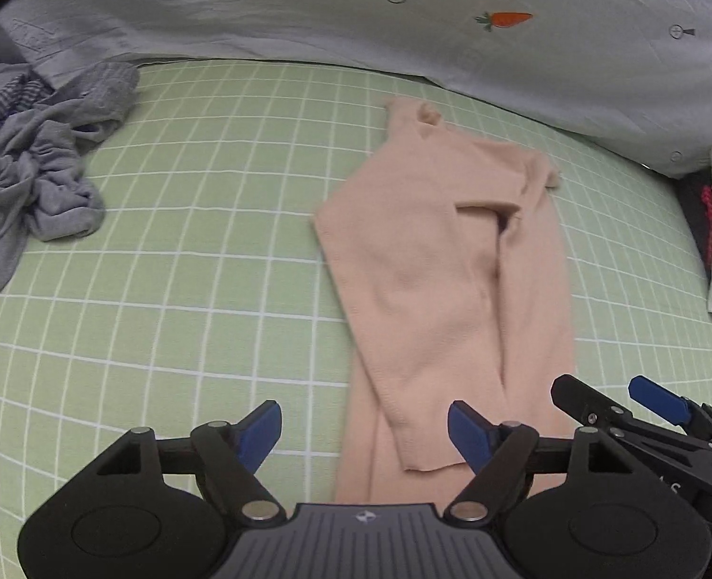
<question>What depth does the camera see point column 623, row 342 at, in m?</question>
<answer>Somewhere near 0.295 meters.</answer>
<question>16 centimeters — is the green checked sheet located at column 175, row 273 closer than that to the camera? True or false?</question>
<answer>False</answer>
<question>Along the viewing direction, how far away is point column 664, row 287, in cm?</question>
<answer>It's roughly 35.8 centimeters from the lens.</answer>
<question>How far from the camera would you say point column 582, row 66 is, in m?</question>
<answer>Point column 582, row 66 sits about 0.357 meters away.</answer>
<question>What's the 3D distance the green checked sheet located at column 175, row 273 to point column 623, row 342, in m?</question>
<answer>Roughly 0.433 meters in a straight line.</answer>
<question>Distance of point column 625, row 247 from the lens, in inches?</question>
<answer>Around 14.6 inches.</answer>
